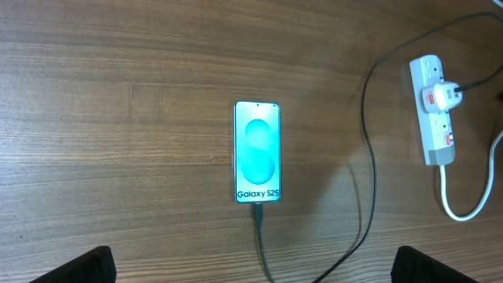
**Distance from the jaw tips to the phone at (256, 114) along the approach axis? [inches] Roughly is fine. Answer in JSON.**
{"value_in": 13}

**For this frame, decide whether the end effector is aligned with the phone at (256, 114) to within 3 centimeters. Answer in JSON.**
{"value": false}

